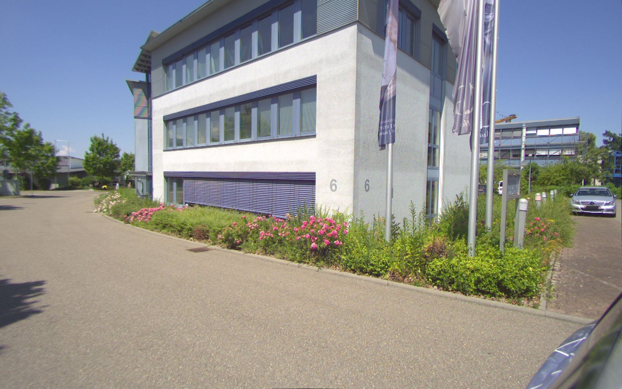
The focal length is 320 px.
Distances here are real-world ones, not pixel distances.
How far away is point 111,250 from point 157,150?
13.7 meters

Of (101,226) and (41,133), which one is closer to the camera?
(101,226)

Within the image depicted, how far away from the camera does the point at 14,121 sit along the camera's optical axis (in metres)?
31.3

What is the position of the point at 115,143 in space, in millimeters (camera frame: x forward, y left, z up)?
(58820, 34915, 8312)

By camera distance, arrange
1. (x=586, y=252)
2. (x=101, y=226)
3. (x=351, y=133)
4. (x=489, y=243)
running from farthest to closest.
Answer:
1. (x=101, y=226)
2. (x=351, y=133)
3. (x=586, y=252)
4. (x=489, y=243)

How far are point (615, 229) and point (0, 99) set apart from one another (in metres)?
44.8

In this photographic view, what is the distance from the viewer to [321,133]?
35.8ft

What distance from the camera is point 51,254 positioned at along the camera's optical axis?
701cm

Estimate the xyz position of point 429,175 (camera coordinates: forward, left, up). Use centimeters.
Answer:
(1473, -563, 67)

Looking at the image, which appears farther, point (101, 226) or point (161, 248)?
point (101, 226)

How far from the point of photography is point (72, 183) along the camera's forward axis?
57664 millimetres

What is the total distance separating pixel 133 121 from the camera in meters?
26.8

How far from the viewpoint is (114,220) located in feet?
45.8

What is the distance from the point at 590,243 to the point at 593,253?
4.01 feet

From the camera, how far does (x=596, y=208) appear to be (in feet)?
51.2

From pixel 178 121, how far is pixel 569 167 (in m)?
41.9

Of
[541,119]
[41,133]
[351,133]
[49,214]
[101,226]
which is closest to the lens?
[351,133]

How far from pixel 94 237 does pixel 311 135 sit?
7.33m

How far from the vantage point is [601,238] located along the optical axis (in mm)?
8445

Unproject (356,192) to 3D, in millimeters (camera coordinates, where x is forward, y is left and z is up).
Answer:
(10154, -1564, -38)

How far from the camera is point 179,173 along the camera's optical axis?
18.0 meters

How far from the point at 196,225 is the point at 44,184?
57.3 meters
